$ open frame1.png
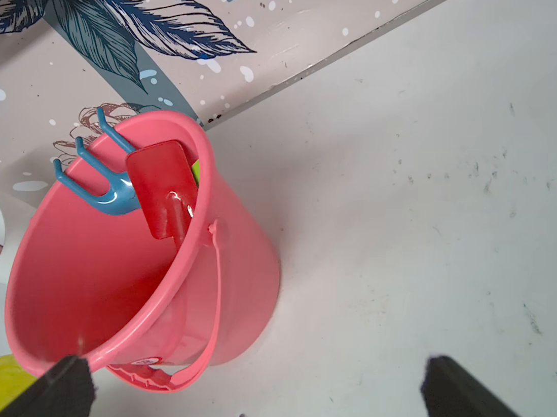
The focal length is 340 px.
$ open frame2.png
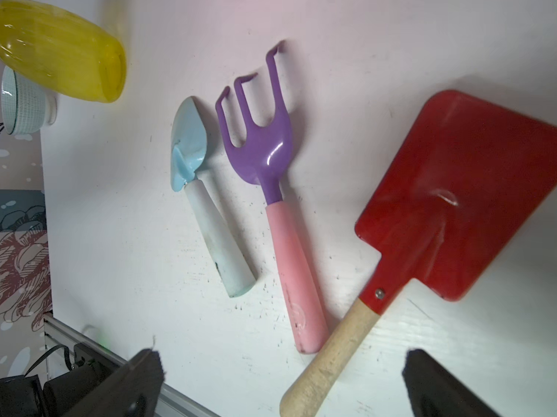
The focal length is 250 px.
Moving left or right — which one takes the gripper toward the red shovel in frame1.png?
left
